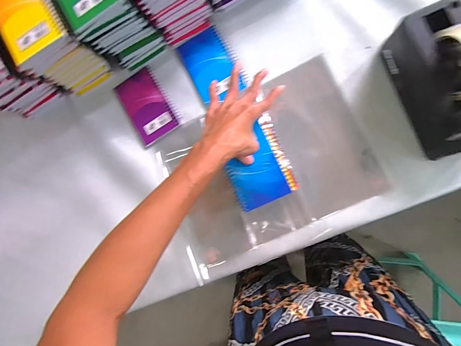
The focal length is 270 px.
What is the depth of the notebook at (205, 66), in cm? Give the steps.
Edges: (191, 38), (224, 99)
Real size: about 12.7 cm
Size in pixels = sqrt((224 - 191)^2 + (99 - 38)^2) = 69 px
Depth = focal length * real size / size in pixels = 270 * 12.7 / 69 = 49.7 cm
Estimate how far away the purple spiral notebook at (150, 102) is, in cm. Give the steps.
Edges: (129, 77), (163, 136)
Real size: about 12.9 cm
Size in pixels = sqrt((163 - 129)^2 + (136 - 77)^2) = 68 px
Depth = focal length * real size / size in pixels = 270 * 12.9 / 68 = 51.2 cm
